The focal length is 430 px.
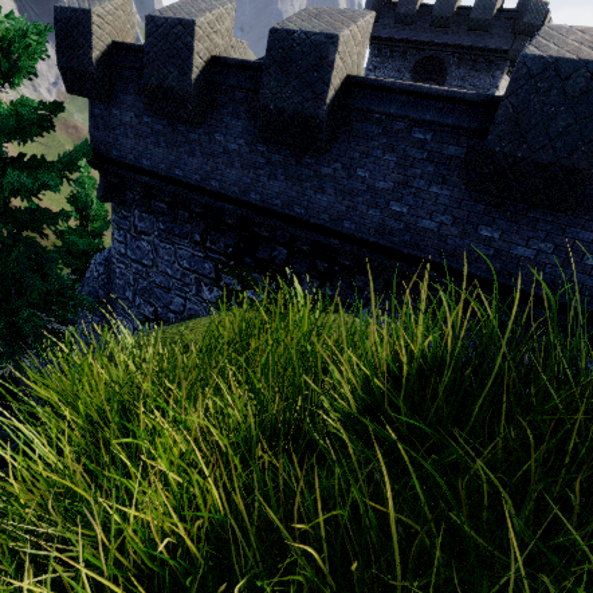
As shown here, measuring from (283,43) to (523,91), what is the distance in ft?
12.6

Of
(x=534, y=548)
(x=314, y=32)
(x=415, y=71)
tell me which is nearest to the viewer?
(x=534, y=548)

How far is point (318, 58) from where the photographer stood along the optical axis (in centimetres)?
750

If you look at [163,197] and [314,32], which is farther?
[163,197]

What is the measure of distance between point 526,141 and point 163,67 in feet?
22.6

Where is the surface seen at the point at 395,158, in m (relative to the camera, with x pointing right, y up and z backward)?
(1.63, 2.34, -7.89)

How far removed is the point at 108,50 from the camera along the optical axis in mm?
10095

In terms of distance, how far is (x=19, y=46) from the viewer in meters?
8.59

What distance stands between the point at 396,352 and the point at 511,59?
35.8m

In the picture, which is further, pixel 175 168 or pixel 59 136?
pixel 59 136

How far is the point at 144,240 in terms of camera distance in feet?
39.8

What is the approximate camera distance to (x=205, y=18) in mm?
8562

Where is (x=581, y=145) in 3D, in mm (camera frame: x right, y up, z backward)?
(3652, 1930, -6267)

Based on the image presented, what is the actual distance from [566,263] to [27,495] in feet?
25.2

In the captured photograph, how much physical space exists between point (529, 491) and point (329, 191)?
7.57m

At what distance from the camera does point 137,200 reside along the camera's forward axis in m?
11.8

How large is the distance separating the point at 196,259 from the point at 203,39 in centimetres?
492

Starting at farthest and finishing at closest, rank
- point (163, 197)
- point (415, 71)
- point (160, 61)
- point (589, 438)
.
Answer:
point (415, 71) > point (163, 197) > point (160, 61) > point (589, 438)

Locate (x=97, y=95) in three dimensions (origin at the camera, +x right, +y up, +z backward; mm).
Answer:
(-4882, 4830, -10326)

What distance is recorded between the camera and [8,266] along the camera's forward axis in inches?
365

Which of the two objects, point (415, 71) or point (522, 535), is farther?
point (415, 71)

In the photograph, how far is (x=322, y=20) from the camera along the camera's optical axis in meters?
7.82

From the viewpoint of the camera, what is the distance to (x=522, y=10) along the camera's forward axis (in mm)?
30315
